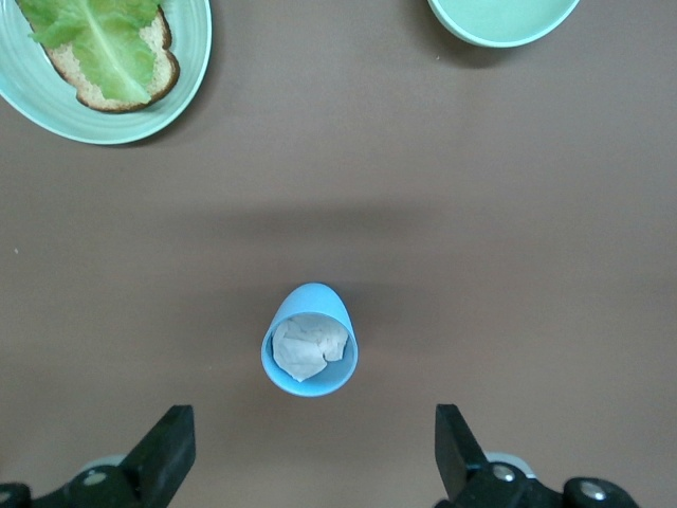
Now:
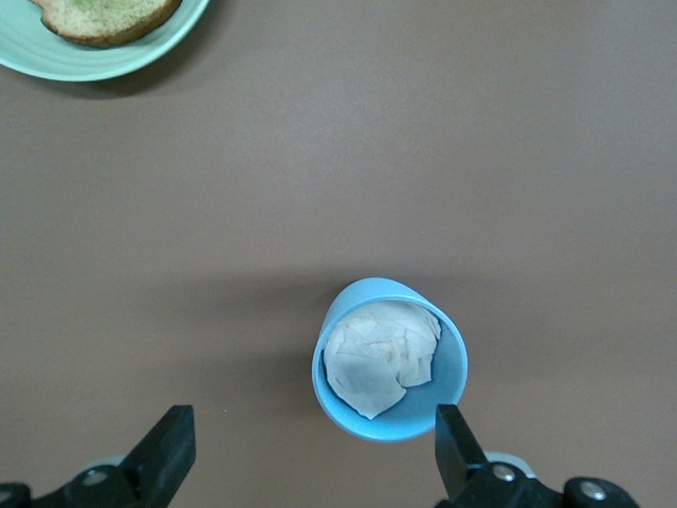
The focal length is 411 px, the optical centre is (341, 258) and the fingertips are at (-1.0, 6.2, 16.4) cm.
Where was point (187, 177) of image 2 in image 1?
[183, 205]
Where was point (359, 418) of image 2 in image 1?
[292, 381]
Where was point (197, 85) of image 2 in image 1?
[191, 139]
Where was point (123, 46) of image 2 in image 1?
[135, 111]
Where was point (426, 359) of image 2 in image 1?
[342, 344]
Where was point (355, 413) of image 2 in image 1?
[291, 378]
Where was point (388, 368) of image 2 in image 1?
[317, 349]
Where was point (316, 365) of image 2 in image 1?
[266, 349]
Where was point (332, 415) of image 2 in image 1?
[274, 380]
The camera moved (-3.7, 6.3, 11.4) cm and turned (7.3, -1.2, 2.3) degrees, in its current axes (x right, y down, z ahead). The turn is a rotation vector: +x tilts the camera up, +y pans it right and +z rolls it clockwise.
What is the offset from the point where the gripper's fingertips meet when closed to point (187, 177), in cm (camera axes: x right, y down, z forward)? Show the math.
In image 1: (183, 205)
Lens distortion: small
Corrected for the turn = (183, 205) rotated by (-7.3, 1.2, -2.3) degrees = (193, 264)
Parallax in y = 264 − 177 = 87 px
Pixels from centre = 264 − 258 = 6 px
Depth = (focal length × move down − pixels from centre × move ahead) / parallax = (411 × 6.3 − 6 × 11.4) / 87 = (2589.3 − 68.4) / 87 = 2520.9 / 87 = 29.0 cm
Right of the camera = (x − centre x) × depth / focal length = (187 − 341) × 29.0 / 411 = -10.9 cm
Down from the camera = (y − centre y) × depth / focal length = (177 − 258) × 29.0 / 411 = -5.7 cm
Offset = (right, down, depth) − fingertips = (-10.9, -5.7, 29.0) − (-1.0, 6.2, 16.4) = (-9.9, -11.9, 12.6) cm
Between the fingers? no
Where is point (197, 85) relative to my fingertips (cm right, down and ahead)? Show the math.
In image 1: (191, 139)
Lens distortion: small
Corrected for the turn = (191, 139) rotated by (-7.3, 1.2, -2.3) degrees = (201, 200)
Parallax in y = 200 − 85 = 115 px
Pixels from centre = 200 − 258 = -58 px
Depth = (focal length × move down − pixels from centre × move ahead) / parallax = (411 × 6.3 − (-58) × 11.4) / 115 = (2589.3 − (-661.2)) / 115 = 3250.5 / 115 = 28.3 cm
Right of the camera ≈ -10.0 cm
Down from the camera ≈ -12.1 cm
Offset = (right, down, depth) − fingertips = (-10.0, -12.1, 28.3) − (-1.0, 6.2, 16.4) = (-9.0, -18.3, 11.9) cm
Between the fingers? no
